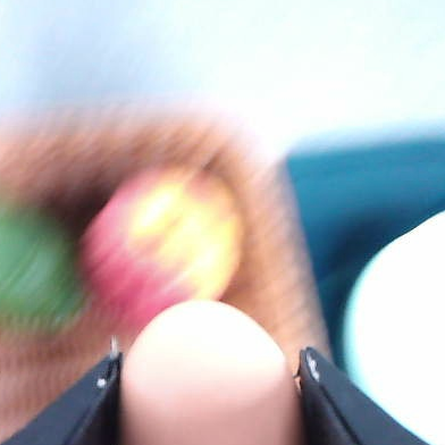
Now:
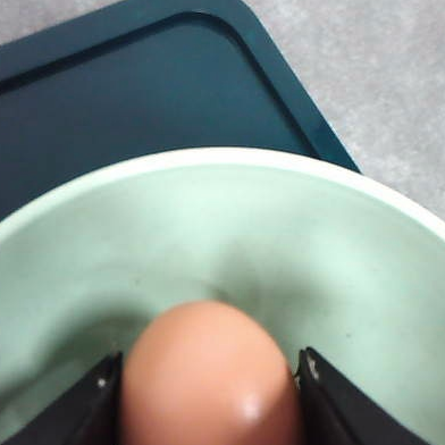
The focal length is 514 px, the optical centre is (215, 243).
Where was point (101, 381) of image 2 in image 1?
on the gripper
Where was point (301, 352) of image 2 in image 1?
on the gripper
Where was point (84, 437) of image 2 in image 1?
on the gripper
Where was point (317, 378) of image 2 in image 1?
on the gripper
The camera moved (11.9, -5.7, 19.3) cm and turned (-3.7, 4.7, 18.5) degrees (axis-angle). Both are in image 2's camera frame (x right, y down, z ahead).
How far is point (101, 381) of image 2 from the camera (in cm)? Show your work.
In image 1: it moves with the camera, so can't triangulate
Depth by eye ≈ 10.7 cm
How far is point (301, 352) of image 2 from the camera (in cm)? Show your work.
In image 1: it moves with the camera, so can't triangulate
Depth by eye ≈ 12.5 cm
